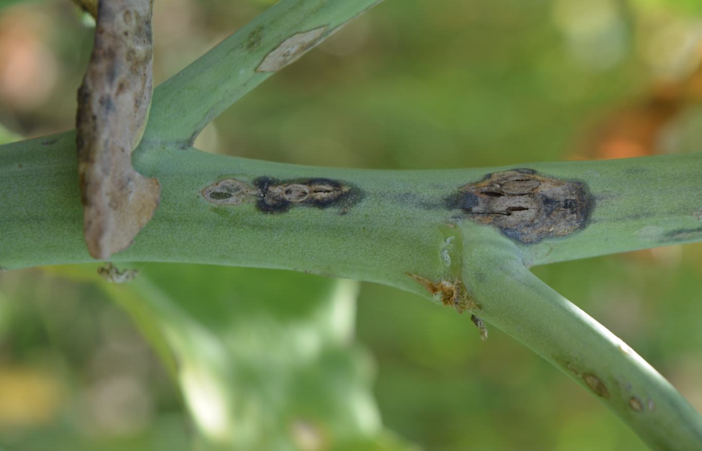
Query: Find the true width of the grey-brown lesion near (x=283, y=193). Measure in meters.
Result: 0.004 m
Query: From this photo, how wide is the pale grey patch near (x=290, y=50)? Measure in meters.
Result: 0.003 m
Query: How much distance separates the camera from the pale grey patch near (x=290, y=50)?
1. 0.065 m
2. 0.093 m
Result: 2
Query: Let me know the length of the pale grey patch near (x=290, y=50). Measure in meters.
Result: 0.011 m
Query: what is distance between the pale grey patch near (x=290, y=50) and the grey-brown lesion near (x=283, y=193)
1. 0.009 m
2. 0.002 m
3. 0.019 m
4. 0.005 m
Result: 3
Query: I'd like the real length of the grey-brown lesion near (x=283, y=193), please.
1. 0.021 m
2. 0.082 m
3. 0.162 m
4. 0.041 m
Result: 1
